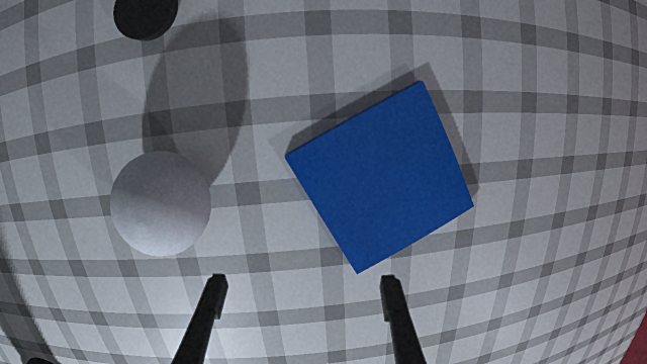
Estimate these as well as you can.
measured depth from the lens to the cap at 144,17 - 0.16 m
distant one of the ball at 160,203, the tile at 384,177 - the tile
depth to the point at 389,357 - 0.27 m
